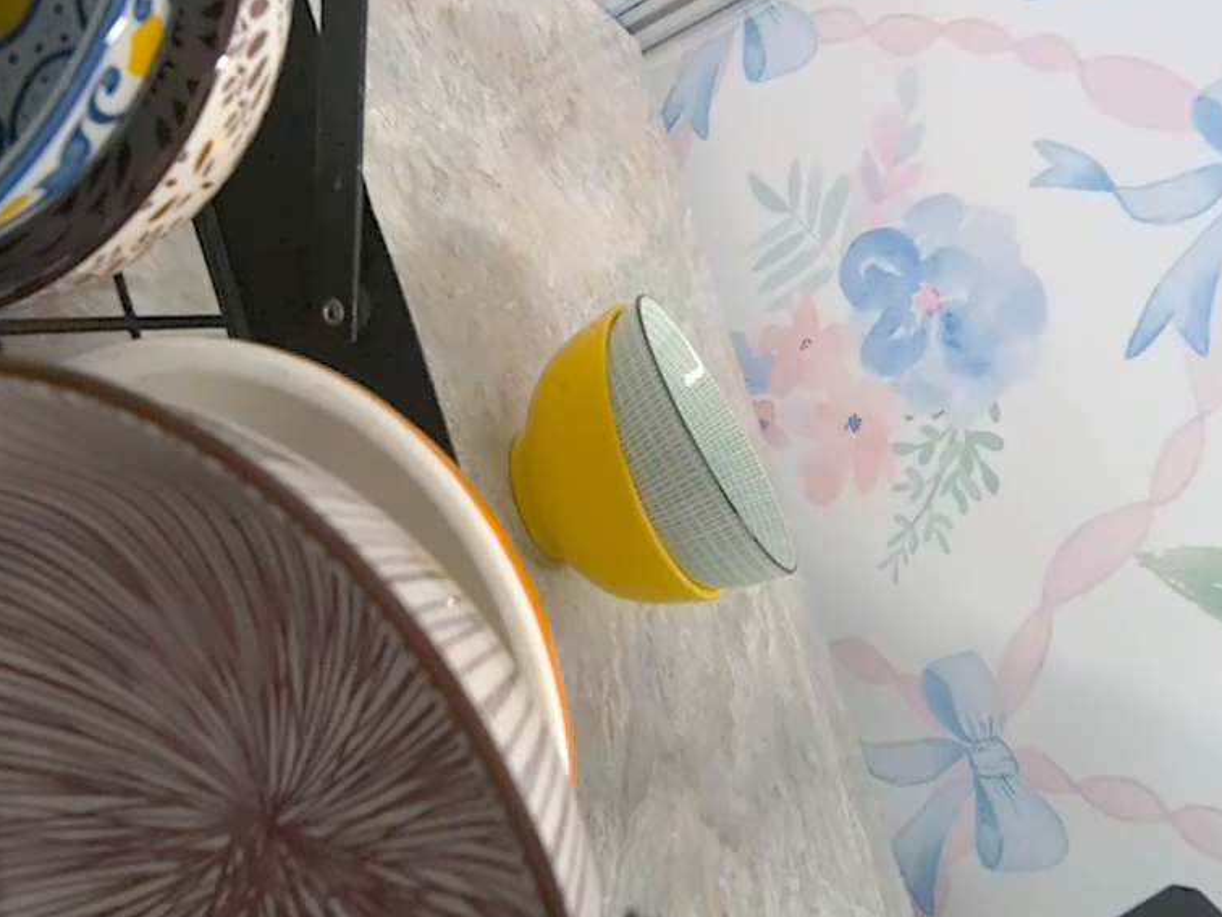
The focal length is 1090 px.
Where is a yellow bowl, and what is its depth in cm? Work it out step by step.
Position in the image: (574, 473)
Edges: (554, 357), (633, 599)
Size in the image = √((633 − 554)² + (599 − 357)²) = 255 px
True size ≈ 8.5 cm
Depth = focal length × true size / size in the image = 1090 × 8.5 / 255 = 36.3 cm
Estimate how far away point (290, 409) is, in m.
0.146
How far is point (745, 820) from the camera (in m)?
0.495
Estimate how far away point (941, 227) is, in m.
0.760
